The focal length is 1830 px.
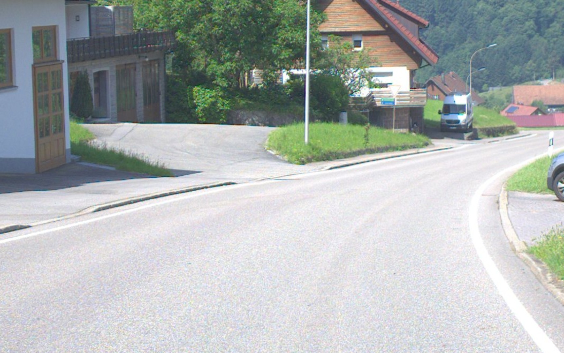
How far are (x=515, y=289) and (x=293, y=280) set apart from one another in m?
2.27

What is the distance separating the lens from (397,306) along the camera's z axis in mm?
16188

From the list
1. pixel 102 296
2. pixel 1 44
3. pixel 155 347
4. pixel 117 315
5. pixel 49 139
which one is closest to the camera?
pixel 155 347

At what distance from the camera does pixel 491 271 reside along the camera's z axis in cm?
2006

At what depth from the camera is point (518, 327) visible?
14.6 metres

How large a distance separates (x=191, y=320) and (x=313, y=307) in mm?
1507

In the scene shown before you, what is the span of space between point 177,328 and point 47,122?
34.3m

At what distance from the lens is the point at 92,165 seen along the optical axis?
51.6 metres

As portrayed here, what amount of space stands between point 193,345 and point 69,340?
973 millimetres

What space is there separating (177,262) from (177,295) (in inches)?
164

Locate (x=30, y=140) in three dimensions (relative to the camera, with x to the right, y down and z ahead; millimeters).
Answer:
(-6369, -901, 46506)

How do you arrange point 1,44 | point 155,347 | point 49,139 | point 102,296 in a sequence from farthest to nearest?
point 49,139 → point 1,44 → point 102,296 → point 155,347

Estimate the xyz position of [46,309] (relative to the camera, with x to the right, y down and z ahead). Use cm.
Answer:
(-199, 112, 1555)

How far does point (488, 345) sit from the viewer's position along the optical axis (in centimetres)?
1337

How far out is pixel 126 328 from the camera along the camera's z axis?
14123mm

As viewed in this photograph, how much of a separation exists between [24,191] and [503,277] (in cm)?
1969

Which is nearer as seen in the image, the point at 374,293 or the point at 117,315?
the point at 117,315

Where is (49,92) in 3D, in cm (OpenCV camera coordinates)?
(-611, -219, 4814)

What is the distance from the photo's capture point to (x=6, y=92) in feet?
146

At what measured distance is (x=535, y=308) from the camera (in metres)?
16.1

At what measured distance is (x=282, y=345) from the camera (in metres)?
13.2

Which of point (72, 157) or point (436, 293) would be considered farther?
point (72, 157)

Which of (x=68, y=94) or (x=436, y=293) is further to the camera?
(x=68, y=94)
